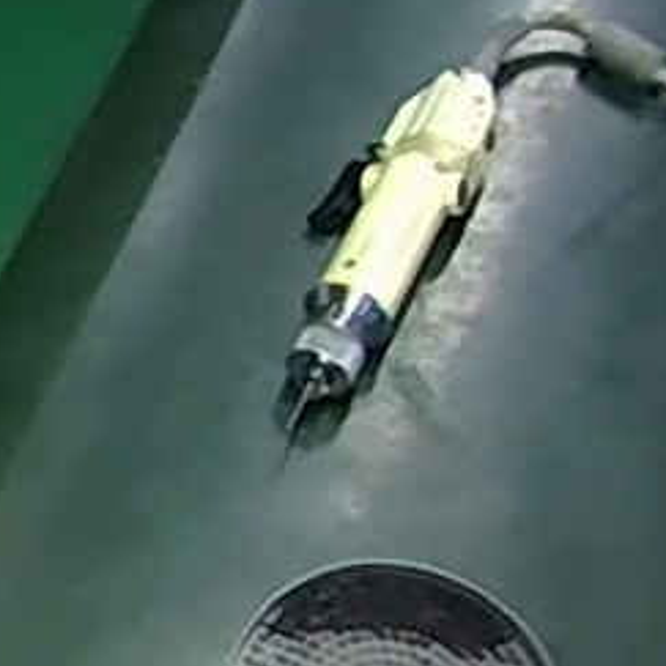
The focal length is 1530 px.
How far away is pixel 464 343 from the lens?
62.8cm

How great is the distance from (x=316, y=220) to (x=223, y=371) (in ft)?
0.281

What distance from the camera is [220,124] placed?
2.211 ft

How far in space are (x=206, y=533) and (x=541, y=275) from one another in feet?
0.634

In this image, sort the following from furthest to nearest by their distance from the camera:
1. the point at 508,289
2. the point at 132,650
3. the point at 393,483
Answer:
1. the point at 508,289
2. the point at 393,483
3. the point at 132,650

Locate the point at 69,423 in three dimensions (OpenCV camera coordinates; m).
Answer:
(-0.100, 0.034, 0.575)

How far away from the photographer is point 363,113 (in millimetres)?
690

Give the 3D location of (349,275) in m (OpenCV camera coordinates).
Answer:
(0.006, -0.022, 0.599)

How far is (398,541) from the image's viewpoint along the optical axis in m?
0.566

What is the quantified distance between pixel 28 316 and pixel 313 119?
0.162m

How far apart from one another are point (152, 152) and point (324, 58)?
3.98 inches

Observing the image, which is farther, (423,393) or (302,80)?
(302,80)

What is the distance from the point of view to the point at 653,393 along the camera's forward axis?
2.046 feet

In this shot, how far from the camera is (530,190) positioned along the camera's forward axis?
680mm

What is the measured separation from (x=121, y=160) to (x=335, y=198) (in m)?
0.096

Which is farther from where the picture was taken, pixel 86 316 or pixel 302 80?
pixel 302 80

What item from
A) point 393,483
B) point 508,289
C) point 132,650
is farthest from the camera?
point 508,289

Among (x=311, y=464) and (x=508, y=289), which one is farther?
(x=508, y=289)

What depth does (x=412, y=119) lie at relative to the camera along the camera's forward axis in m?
0.659

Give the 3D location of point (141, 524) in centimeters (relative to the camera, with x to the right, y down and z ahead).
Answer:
(-7.0, 7.0, 55.2)

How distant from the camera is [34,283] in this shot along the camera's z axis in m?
0.625

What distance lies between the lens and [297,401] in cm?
58.7

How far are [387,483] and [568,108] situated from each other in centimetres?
22.9
